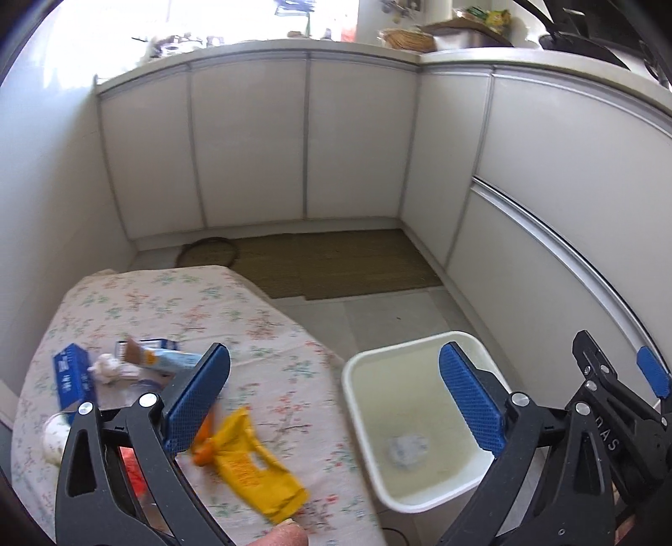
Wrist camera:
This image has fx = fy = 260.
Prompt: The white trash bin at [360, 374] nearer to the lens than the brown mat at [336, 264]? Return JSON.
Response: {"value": true}

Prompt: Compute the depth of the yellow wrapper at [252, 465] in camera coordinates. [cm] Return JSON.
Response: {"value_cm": 20}

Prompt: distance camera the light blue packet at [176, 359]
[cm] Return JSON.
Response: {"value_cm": 24}

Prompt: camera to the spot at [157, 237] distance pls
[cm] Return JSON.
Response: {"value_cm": 90}

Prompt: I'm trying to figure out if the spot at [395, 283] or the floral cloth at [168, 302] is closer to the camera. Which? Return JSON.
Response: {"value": "floral cloth at [168, 302]"}

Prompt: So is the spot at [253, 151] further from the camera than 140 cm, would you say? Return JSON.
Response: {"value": false}

